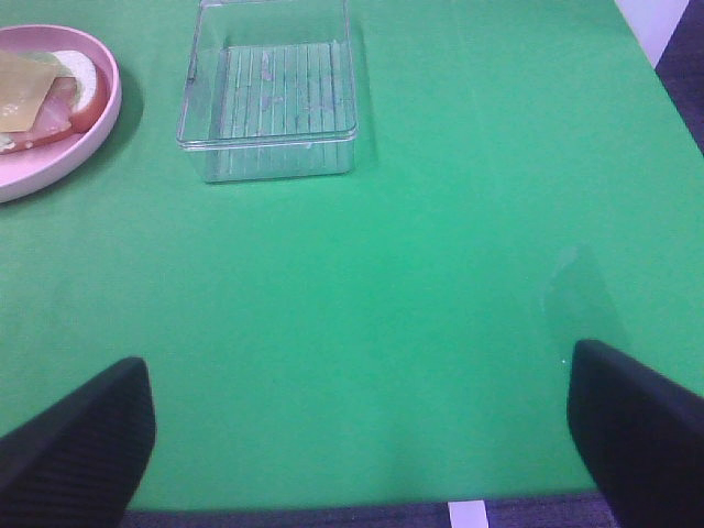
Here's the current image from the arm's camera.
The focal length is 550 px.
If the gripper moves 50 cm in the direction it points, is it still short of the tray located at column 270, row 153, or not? no
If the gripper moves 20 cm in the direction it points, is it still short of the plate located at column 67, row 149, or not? yes
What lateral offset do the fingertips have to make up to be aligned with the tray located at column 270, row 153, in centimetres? left: 5.5
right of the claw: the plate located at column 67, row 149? no
